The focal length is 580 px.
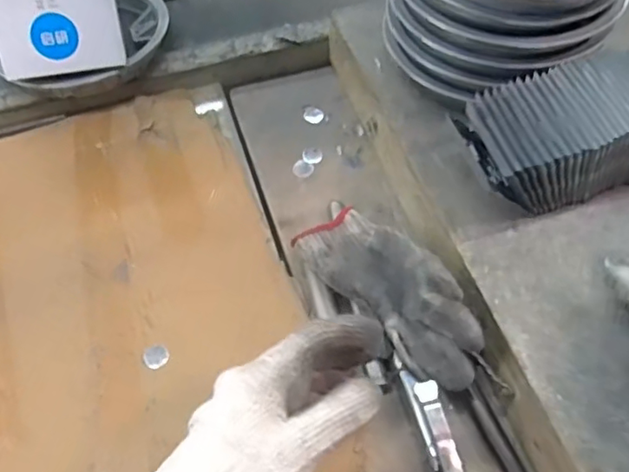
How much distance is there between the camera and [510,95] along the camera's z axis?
509 mm

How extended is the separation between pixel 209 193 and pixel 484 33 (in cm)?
31.2

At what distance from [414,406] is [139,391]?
240 mm

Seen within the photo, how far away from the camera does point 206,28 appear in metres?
0.747

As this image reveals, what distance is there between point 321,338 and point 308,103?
1.326 ft

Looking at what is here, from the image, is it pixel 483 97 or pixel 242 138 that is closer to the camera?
pixel 483 97

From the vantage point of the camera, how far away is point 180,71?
0.692m

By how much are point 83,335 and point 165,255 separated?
11.0 centimetres

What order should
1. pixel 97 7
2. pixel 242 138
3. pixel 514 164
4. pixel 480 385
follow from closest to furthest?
pixel 514 164, pixel 480 385, pixel 97 7, pixel 242 138

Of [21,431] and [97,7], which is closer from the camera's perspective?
[21,431]

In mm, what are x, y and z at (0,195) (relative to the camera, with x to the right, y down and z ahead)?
(-341, -44, 613)

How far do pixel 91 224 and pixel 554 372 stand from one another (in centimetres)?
45.8

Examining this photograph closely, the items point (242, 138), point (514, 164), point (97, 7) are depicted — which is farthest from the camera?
point (242, 138)

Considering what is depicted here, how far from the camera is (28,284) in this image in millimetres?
563

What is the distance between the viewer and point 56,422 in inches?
19.52

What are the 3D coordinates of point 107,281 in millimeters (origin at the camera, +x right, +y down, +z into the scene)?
(-206, 45, 568)

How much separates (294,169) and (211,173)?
0.093 meters

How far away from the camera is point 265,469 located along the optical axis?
12.47 inches

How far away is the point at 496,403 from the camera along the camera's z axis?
51.8 cm

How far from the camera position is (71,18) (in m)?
0.592

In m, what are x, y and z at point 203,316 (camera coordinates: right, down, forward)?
(-0.107, 0.077, 0.555)

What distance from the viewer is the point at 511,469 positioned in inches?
18.90
